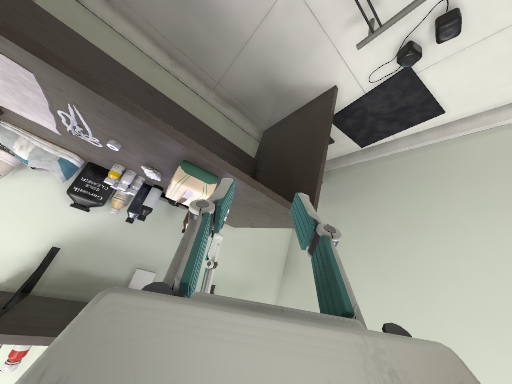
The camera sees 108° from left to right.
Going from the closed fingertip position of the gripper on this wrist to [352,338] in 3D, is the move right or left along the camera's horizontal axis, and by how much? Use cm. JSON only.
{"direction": "right", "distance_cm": 1.7}

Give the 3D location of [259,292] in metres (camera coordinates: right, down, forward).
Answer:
(0.023, 0.646, 1.190)

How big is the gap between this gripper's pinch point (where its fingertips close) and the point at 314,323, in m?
0.126

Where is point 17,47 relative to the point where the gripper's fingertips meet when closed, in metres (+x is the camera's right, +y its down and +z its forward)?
(-0.369, -0.231, 0.109)

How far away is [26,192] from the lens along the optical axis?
0.668 metres

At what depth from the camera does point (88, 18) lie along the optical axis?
0.856 meters

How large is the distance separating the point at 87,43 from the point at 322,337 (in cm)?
120.4

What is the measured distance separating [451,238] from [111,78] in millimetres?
1574

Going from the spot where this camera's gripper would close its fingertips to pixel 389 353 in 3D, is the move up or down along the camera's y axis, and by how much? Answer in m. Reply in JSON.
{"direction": "down", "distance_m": 0.028}

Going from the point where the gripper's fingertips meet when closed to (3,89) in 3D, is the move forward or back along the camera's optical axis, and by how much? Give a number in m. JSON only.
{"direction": "forward", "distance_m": 0.235}

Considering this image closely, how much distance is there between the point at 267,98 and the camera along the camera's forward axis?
1128 millimetres

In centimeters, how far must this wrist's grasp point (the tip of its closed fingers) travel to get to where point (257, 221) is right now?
66.3

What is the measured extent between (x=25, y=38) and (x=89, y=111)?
0.408ft

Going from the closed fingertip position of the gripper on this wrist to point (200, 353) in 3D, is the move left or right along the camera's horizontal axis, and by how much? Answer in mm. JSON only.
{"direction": "left", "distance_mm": 18}

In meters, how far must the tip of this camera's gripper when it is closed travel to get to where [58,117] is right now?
0.606

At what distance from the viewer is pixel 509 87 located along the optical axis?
0.749 m

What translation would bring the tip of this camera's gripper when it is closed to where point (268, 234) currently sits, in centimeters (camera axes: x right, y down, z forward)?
(8.1, 28.7, 113.1)

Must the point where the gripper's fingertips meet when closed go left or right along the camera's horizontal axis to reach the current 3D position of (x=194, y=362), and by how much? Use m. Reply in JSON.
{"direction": "left", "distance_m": 0.019}

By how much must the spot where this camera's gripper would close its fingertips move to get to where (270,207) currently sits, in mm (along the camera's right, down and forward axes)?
(41, 39, 432)

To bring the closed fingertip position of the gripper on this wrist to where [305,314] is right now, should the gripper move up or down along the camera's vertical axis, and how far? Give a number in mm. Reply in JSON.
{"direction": "down", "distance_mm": 25}
